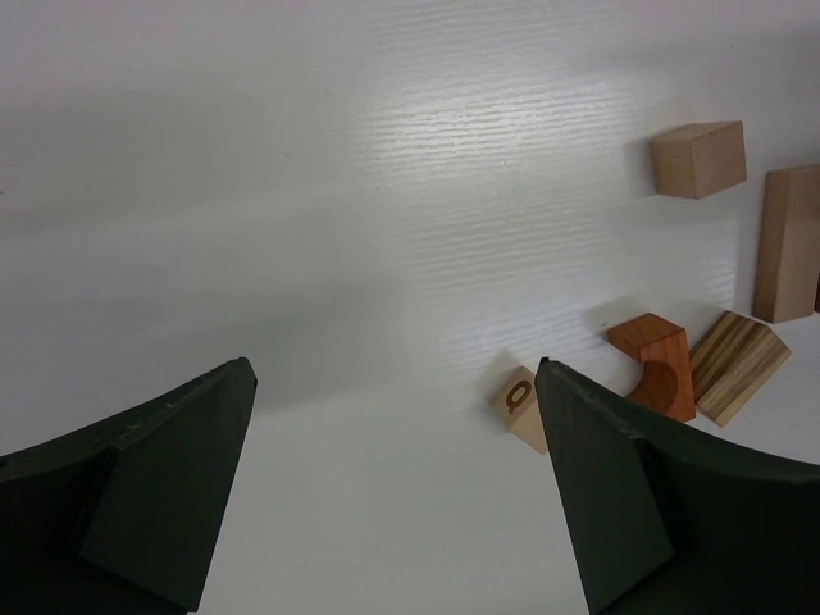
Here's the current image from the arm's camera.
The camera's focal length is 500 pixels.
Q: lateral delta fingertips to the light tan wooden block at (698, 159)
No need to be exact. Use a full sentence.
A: Taken left-right from the claw, the light tan wooden block at (698, 159) is located 0.14 m right.
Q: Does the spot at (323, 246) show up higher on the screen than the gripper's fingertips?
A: Yes.
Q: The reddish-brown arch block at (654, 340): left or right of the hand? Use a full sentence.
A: To center on the reddish-brown arch block at (654, 340), the arm must translate right.
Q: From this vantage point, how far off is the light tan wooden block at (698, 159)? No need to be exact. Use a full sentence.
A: Relative to the camera, the light tan wooden block at (698, 159) sits at a depth of 0.24 m.
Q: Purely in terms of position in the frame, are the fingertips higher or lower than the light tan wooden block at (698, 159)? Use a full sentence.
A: In the frame, the fingertips appear lower than the light tan wooden block at (698, 159).
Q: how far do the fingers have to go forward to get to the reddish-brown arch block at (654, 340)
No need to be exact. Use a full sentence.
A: Along the tool axis, the reddish-brown arch block at (654, 340) sits beyond the tool tip by 0.08 m.
